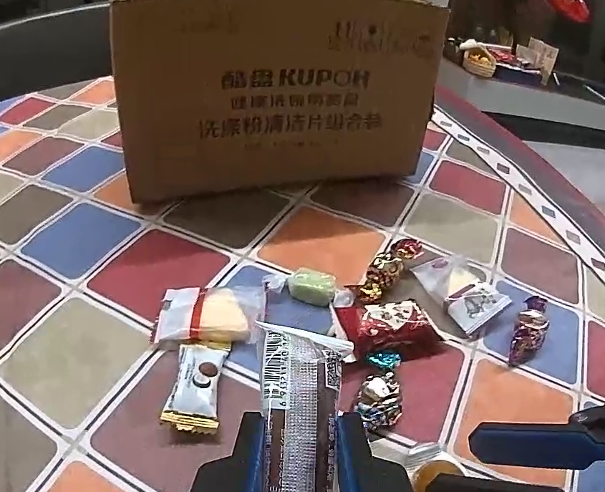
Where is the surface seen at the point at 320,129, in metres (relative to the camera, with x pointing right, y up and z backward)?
(0.013, 0.084, -0.310)

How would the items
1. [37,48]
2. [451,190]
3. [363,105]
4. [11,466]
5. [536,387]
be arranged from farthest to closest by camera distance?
[37,48]
[451,190]
[363,105]
[536,387]
[11,466]

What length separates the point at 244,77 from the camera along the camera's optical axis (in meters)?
0.269

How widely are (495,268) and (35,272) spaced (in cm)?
31.4

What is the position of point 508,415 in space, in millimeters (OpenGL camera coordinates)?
(109, -85, -200)

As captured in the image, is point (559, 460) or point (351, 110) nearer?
point (559, 460)

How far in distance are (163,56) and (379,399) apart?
227 mm

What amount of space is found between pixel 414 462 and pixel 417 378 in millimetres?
48

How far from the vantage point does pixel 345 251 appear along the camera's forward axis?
0.288 meters

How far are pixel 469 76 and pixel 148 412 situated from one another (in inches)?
90.56

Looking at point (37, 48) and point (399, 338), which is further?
point (37, 48)

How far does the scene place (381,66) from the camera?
290 millimetres

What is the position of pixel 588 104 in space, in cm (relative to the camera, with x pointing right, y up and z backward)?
(185.9, 100.5, -235.9)

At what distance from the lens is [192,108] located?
0.885ft

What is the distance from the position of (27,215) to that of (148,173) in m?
0.112

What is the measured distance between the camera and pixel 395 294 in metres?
0.261

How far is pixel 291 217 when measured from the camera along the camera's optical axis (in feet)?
1.027

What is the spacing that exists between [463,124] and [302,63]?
11.86 inches

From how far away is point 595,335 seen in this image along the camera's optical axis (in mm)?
251

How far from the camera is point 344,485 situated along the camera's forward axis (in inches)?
3.37

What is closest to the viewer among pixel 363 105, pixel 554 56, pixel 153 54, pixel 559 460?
pixel 559 460

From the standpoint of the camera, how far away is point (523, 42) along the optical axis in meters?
2.256

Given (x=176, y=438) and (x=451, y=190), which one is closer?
(x=176, y=438)
